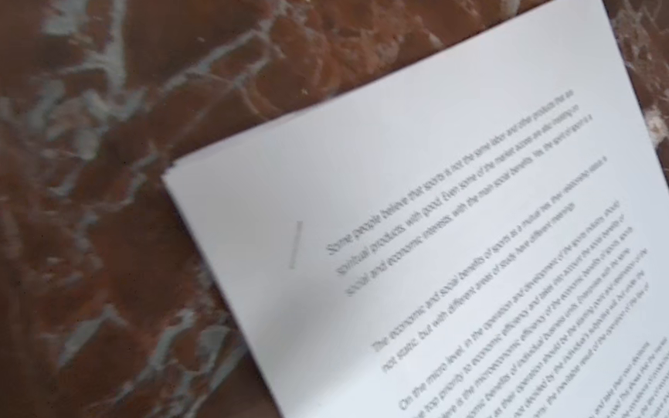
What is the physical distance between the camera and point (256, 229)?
0.144 metres

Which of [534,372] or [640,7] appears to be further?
[640,7]

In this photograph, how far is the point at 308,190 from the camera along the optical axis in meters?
0.154

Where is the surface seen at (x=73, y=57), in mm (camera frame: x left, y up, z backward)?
(62, 34, -129)

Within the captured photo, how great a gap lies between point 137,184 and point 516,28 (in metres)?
0.157

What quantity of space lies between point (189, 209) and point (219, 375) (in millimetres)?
41

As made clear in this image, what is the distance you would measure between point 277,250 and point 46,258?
0.056 metres

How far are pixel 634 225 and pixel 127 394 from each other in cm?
21.8

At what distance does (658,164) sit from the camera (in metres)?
0.247

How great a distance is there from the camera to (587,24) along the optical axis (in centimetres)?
23.3

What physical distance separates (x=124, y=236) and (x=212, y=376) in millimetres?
40

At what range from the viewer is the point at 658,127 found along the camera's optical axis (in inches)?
9.98

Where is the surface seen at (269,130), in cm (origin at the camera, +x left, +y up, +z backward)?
(1.8, 2.1, -15.1)

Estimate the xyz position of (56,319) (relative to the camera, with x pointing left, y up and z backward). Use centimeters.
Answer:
(6.2, -2.4, -11.9)

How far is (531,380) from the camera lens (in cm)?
18.7

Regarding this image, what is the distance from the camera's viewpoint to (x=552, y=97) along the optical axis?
0.707ft

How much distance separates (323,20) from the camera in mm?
166

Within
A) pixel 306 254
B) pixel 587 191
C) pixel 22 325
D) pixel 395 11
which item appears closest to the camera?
pixel 22 325

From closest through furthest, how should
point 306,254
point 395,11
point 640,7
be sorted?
point 306,254, point 395,11, point 640,7

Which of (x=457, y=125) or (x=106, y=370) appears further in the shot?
(x=457, y=125)

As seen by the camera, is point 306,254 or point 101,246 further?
point 306,254

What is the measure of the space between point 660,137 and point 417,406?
0.188 m

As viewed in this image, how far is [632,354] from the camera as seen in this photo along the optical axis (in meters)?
0.218
